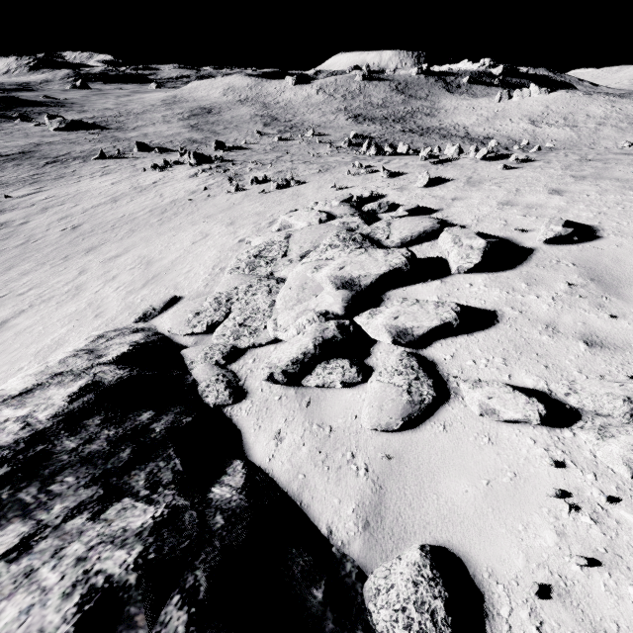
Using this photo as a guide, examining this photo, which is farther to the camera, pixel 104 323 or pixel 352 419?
pixel 104 323

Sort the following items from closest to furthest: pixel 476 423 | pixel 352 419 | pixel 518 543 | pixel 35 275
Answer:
pixel 518 543
pixel 476 423
pixel 352 419
pixel 35 275

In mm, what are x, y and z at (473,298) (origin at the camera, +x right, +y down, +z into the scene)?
(2206, -257, 4453)

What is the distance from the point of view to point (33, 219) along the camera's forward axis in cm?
1828

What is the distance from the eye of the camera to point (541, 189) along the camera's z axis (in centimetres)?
727

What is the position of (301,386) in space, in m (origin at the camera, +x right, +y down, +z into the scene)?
(-0.20, 0.90, 4.09)

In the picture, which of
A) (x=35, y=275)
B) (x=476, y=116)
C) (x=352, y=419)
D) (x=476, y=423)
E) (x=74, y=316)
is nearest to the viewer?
(x=476, y=423)

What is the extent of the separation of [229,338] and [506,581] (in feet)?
14.2

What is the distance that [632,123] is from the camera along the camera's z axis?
1932 inches

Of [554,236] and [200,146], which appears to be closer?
[554,236]

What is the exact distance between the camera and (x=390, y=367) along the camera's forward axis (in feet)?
12.1

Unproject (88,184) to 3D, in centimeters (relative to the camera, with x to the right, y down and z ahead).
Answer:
(-1853, -1073, 2572)

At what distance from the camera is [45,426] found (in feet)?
11.1

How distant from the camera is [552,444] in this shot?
8.78 ft

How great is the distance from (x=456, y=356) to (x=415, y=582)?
2285 millimetres

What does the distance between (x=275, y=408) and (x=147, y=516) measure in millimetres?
1697

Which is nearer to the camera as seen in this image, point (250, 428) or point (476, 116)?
point (250, 428)

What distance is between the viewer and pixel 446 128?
2397 inches

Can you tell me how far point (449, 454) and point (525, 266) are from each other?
3405 millimetres

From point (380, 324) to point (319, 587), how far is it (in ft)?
8.92

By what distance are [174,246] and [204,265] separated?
2933 mm

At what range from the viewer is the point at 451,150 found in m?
29.8

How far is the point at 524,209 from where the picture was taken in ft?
21.5
